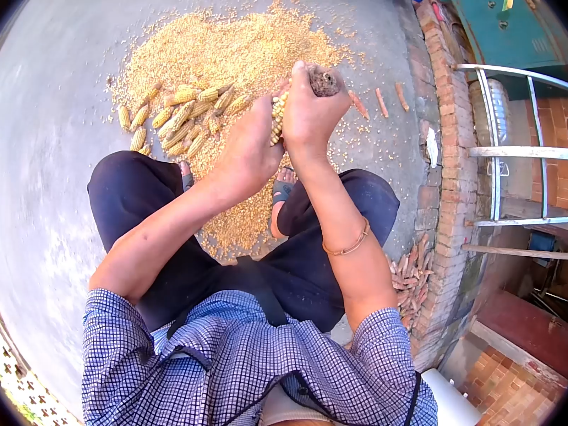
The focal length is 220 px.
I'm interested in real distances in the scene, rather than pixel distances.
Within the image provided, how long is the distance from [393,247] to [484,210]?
67.1 cm

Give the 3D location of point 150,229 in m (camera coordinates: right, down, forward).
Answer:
(-0.149, 0.019, 0.210)

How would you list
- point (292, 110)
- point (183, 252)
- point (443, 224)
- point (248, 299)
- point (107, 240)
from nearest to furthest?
point (292, 110) < point (107, 240) < point (183, 252) < point (248, 299) < point (443, 224)

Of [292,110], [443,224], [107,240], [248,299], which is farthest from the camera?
[443,224]

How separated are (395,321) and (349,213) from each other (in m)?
0.17

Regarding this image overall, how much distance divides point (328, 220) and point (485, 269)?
152.9 cm

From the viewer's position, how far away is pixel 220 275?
0.41 metres

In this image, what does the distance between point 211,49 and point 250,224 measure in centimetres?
67.2

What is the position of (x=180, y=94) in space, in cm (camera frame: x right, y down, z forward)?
(-33.7, -38.5, 57.6)

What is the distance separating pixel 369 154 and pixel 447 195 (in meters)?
0.49

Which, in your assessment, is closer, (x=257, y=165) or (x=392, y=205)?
(x=257, y=165)

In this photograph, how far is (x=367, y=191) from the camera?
12.07 inches

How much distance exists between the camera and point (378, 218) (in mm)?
309

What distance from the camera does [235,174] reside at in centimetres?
21.8

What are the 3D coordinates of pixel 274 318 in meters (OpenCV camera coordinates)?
(-0.016, 0.179, 0.340)

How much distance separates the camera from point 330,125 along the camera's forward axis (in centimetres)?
22.2

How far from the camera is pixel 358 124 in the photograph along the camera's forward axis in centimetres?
77.4

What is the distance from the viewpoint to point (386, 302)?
0.28 m

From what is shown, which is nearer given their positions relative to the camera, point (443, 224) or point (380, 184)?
point (380, 184)

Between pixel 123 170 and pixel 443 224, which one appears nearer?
pixel 123 170

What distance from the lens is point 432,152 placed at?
34.00 inches

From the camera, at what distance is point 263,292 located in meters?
0.37

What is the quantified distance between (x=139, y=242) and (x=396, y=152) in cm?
95.2
